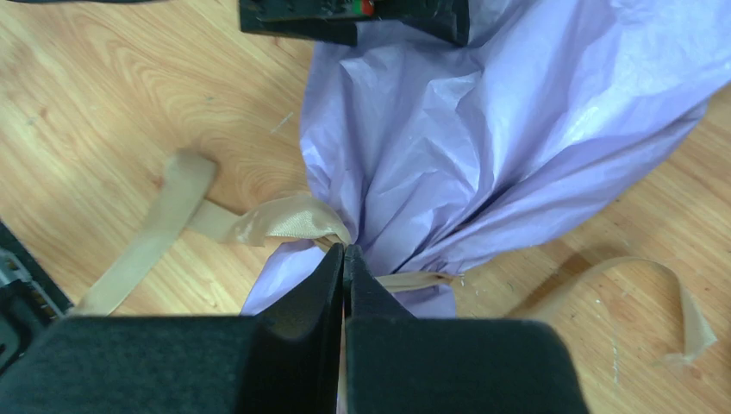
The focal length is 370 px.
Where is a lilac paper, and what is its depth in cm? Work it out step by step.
Position in the image: (478, 142)
Edges: (302, 137), (684, 137)
Size in the image = 684 - 302 = 382 px
True size: about 20.2 cm
Distance = focal length * true size / size in the image = 370 * 20.2 / 382 = 19.6 cm
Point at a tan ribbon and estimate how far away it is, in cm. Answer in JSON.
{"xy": [288, 223], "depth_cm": 19.5}
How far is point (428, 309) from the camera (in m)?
0.176
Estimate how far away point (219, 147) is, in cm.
27.8
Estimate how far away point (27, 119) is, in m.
0.308
